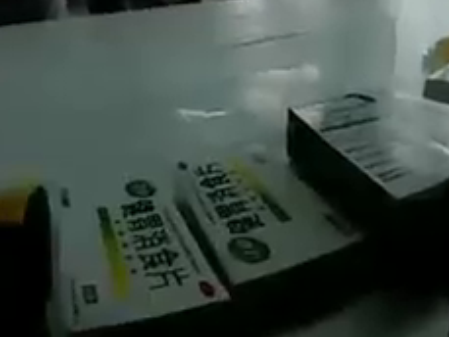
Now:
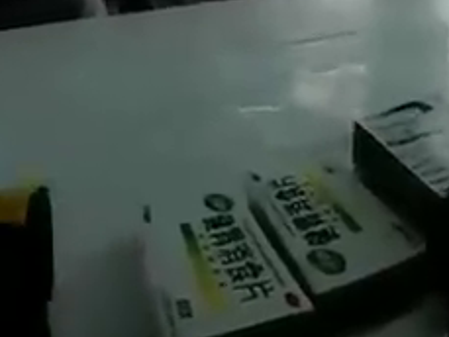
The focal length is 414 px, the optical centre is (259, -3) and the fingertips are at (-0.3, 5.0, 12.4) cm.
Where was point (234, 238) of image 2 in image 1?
[152, 224]
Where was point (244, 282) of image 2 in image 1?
[157, 269]
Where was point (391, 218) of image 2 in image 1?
[323, 208]
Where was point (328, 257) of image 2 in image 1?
[250, 246]
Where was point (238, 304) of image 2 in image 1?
[147, 292]
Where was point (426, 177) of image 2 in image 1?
[361, 162]
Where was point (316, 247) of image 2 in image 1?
[238, 235]
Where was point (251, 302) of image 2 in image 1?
[162, 290]
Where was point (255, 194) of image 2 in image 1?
[182, 183]
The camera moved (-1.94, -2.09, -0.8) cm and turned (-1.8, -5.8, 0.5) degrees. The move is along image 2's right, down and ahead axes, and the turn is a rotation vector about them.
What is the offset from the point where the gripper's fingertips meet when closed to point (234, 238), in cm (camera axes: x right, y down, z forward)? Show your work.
Match in image 1: (152, 224)
Lens distortion: too large to triangulate
Estimated depth: about 18.8 cm
Right of the camera: about -1.3 cm
Down from the camera: about 12.5 cm
Offset = (right, down, depth) - fingertips = (-1.3, 12.5, 18.8) - (-0.3, 5.0, 12.4) = (-1.0, 7.5, 6.4) cm
Between the fingers? no
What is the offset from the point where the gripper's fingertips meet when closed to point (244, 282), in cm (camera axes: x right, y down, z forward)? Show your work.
Match in image 1: (157, 269)
Lens distortion: too large to triangulate
Estimated depth: about 15.4 cm
Right of the camera: about -0.7 cm
Down from the camera: about 12.8 cm
Offset = (right, down, depth) - fingertips = (-0.7, 12.8, 15.4) - (-0.3, 5.0, 12.4) = (-0.4, 7.8, 3.0) cm
Between the fingers? no
